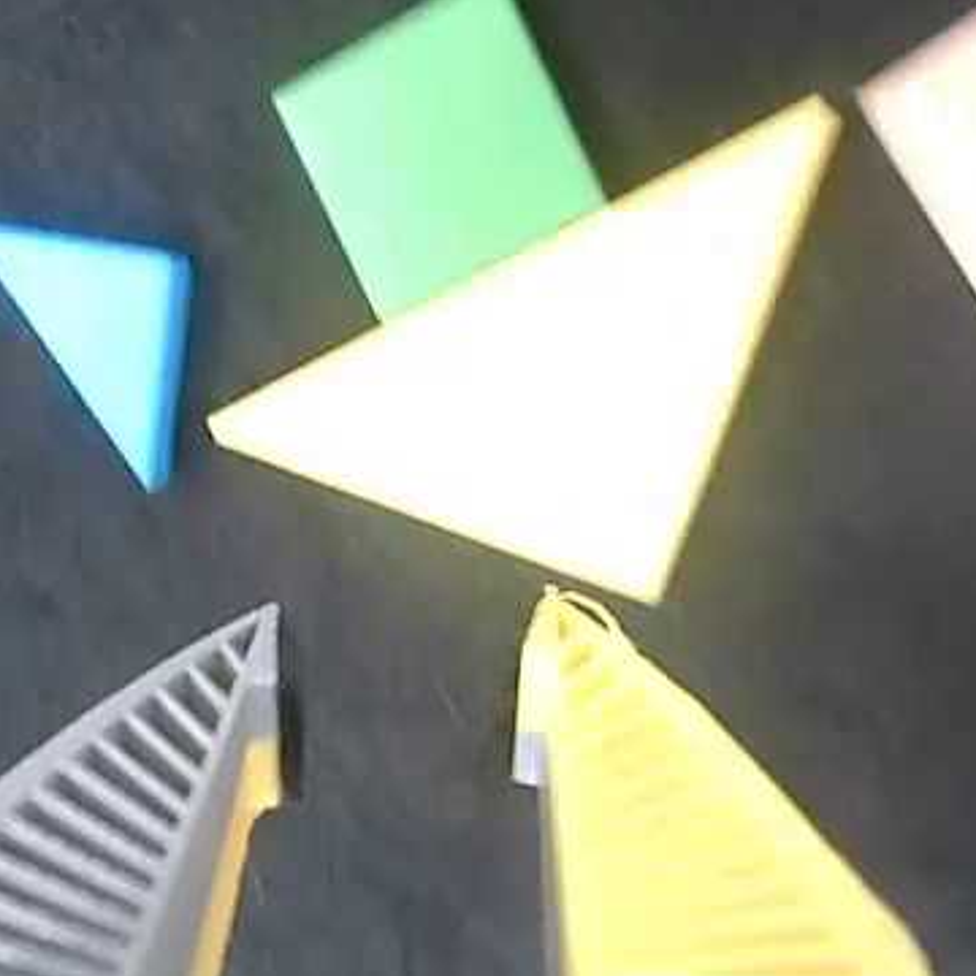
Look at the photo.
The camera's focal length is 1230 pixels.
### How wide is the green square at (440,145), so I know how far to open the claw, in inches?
1.4

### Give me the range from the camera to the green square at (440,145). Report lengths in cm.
16.5

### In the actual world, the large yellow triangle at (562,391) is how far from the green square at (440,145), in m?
0.037

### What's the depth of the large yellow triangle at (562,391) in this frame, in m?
0.167

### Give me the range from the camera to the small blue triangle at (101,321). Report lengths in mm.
183

